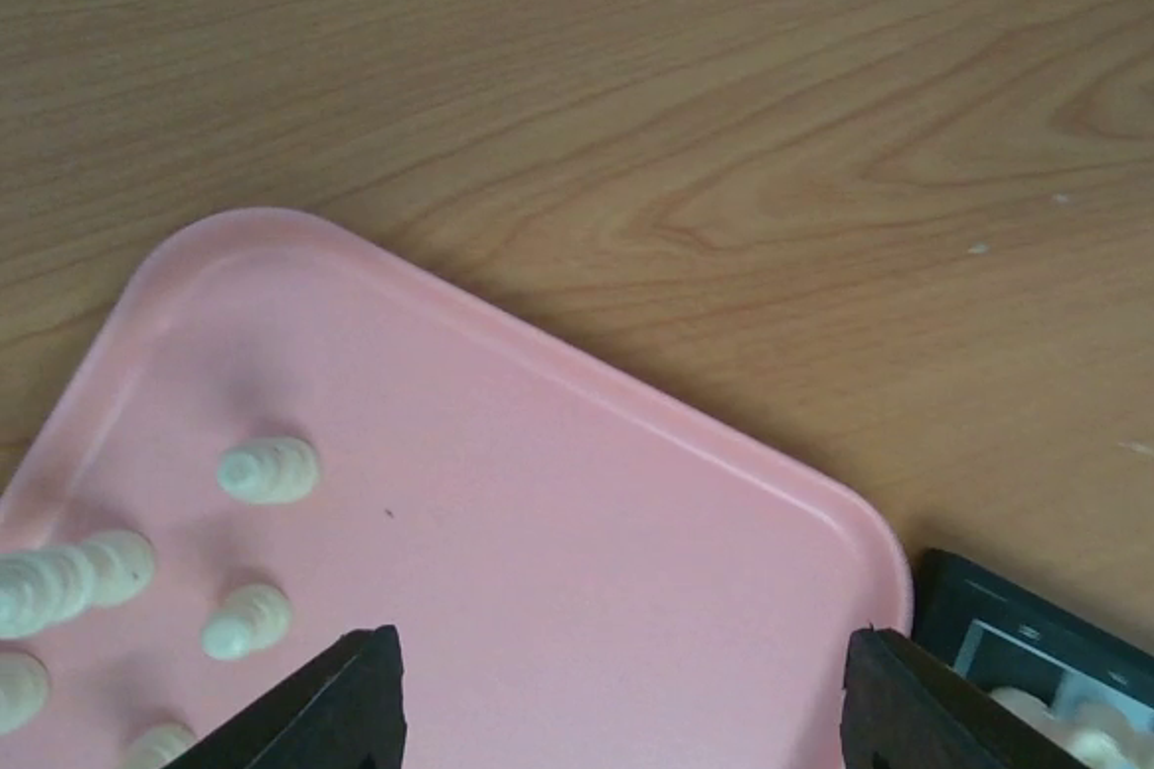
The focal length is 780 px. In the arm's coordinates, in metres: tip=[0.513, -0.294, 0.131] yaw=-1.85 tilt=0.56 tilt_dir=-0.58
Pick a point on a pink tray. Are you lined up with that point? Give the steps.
Pink tray: pixel (625, 594)
Going straight down, the gripper lands at: (548, 568)
Offset right in the picture ~ 0.021 m
Offset up in the picture ~ -0.008 m
Picture right, in the arm's axes = (cos(yaw), sin(yaw)) = (cos(-1.85), sin(-1.85)) = (-0.276, -0.961)
Picture up, in the arm's axes = (-sin(yaw), cos(yaw)) = (0.961, -0.276)
Move = offset right * picture right + offset up * picture up = 0.021 * (-0.276, -0.961) + (-0.008) * (0.961, -0.276) = (-0.013, -0.018) m
Target = tip + move = (0.513, -0.294) + (-0.013, -0.018) = (0.500, -0.312) m
Length of the move = sqrt((-0.013)**2 + (-0.018)**2) = 0.022 m
Lined up (within 0.02 m)? 0.022 >= 0.02, so no
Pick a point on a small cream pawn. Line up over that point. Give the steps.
Small cream pawn: pixel (32, 683)
Going straight down, the gripper lands at: (548, 568)
Offset right in the picture ~ -0.122 m
Offset up in the picture ~ -0.024 m
Picture right, in the arm's axes = (cos(yaw), sin(yaw)) = (cos(-1.85), sin(-1.85)) = (-0.276, -0.961)
Picture up, in the arm's axes = (-sin(yaw), cos(yaw)) = (0.961, -0.276)
Move = offset right * picture right + offset up * picture up = -0.122 * (-0.276, -0.961) + (-0.024) * (0.961, -0.276) = (0.011, 0.124) m
Target = tip + move = (0.513, -0.294) + (0.011, 0.124) = (0.524, -0.170) m
Length of the move = sqrt(0.011**2 + 0.124**2) = 0.124 m
Lined up before moving (within 0.02 m)? 0.124 >= 0.02, so no
